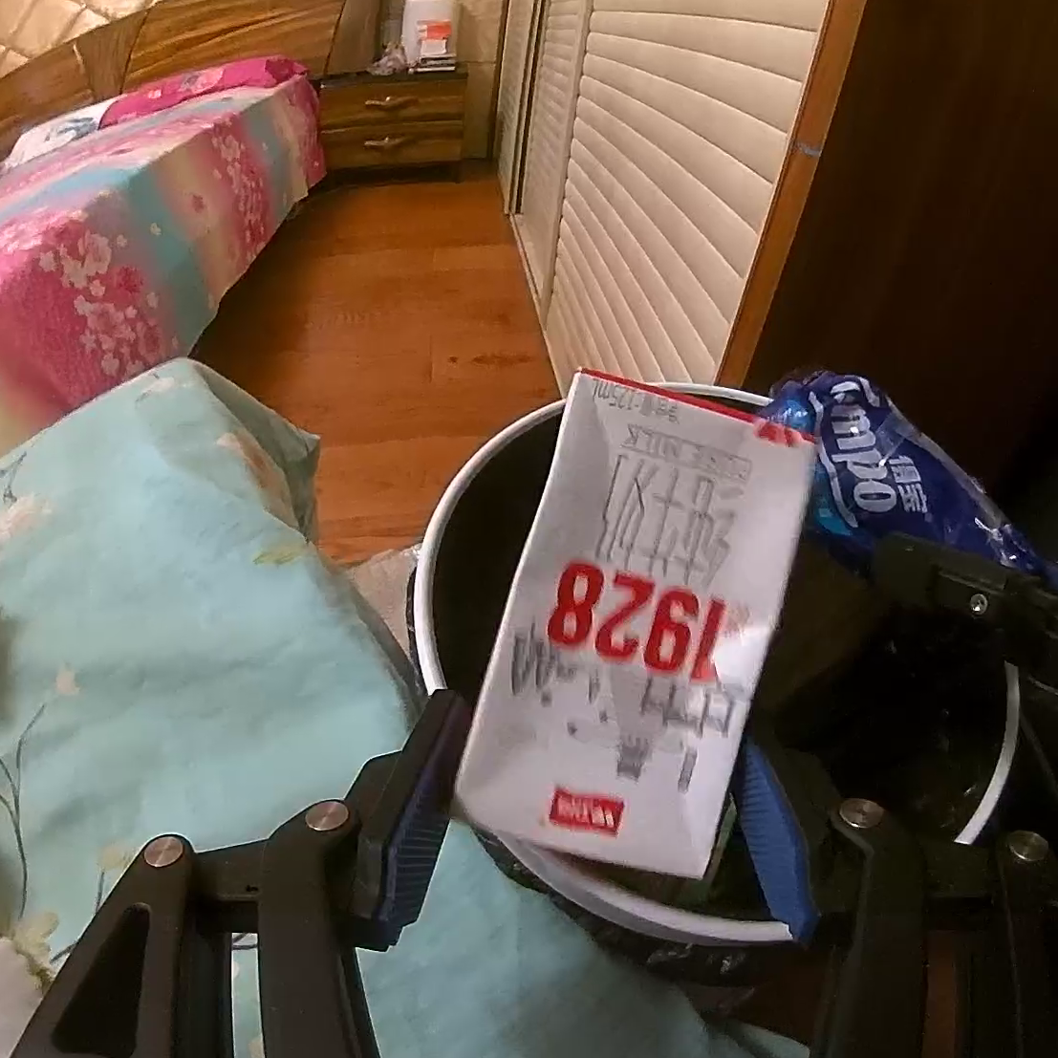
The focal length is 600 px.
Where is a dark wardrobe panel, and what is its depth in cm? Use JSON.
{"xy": [1016, 184], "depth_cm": 24.8}
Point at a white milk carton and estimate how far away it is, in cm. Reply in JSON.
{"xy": [634, 624], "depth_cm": 10.1}
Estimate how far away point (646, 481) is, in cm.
10.2
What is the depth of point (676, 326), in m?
0.523
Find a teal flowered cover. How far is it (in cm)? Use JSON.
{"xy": [156, 615], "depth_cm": 15.9}
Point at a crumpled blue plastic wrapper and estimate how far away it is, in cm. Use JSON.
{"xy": [882, 481], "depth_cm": 14.0}
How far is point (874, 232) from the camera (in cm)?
27.5
